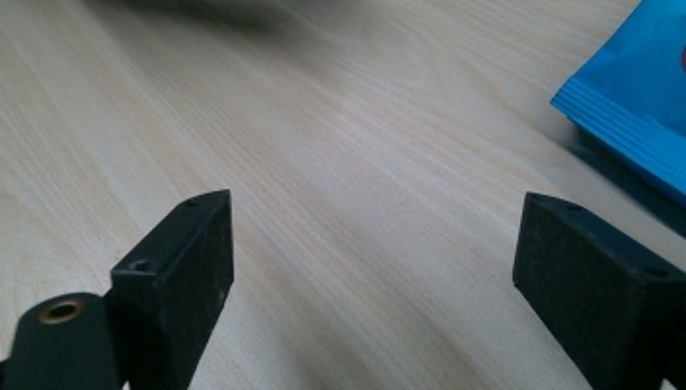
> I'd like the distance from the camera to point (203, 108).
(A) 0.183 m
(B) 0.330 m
(A)
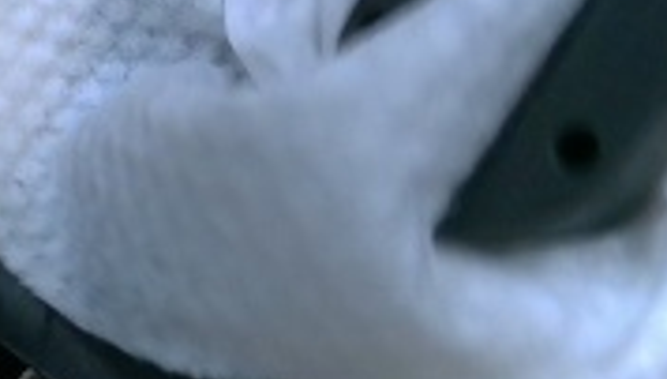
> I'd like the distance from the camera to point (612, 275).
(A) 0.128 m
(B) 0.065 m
(B)
